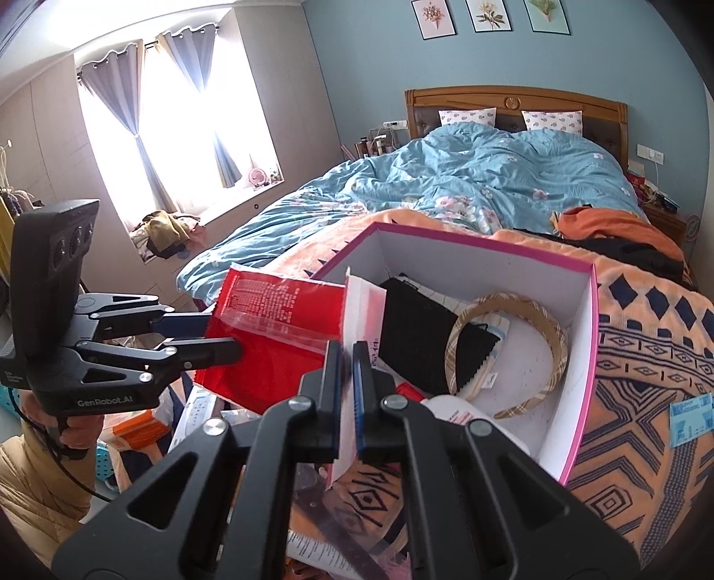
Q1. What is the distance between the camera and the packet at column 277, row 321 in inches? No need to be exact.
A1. 7 inches

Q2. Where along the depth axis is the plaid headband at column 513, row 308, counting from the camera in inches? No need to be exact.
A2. 11 inches

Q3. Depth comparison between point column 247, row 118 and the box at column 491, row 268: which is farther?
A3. point column 247, row 118

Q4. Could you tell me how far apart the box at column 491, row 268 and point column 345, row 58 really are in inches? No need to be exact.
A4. 108 inches

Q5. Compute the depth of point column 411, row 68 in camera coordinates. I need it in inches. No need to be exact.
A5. 68 inches

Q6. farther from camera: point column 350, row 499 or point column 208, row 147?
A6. point column 208, row 147

